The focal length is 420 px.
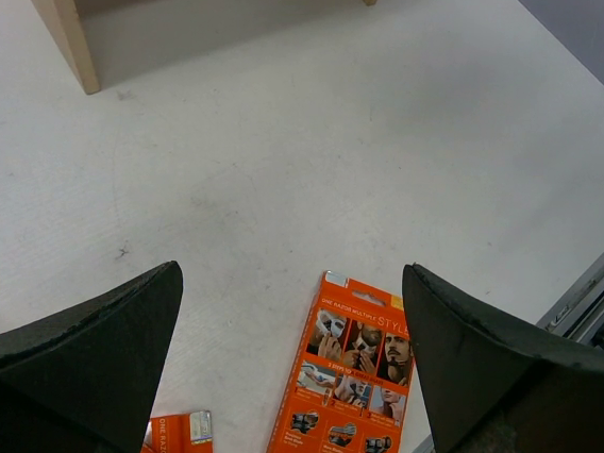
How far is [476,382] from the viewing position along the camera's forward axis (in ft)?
0.284

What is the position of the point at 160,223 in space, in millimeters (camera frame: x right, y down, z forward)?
(-131, -3, 387)

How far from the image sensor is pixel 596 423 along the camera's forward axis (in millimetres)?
55

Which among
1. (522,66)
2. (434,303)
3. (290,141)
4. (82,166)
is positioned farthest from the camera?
(522,66)

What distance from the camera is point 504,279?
0.448 m

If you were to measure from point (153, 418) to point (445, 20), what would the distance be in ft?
2.008

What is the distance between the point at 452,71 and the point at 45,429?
59.5 cm

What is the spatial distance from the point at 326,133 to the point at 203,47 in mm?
173

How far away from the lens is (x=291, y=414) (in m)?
0.328

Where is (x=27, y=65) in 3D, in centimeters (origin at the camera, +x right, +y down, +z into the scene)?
(-27.7, -16.2, 41.8)

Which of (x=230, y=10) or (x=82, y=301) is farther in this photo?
(x=230, y=10)

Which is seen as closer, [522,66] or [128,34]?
[128,34]

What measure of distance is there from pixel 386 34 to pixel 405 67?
58mm

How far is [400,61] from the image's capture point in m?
0.541

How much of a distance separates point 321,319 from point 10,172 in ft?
1.009

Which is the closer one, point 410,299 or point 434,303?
point 434,303

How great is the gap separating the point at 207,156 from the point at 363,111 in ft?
0.635

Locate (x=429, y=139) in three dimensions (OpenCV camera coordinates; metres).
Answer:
(0.153, -0.104, 0.500)

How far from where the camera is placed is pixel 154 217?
0.388 metres

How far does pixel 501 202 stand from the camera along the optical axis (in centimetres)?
48.8

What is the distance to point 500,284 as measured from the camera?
44.5 cm

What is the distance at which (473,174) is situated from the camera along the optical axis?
49.4 centimetres

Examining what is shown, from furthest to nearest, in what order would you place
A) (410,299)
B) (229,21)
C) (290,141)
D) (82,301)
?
1. (229,21)
2. (290,141)
3. (82,301)
4. (410,299)
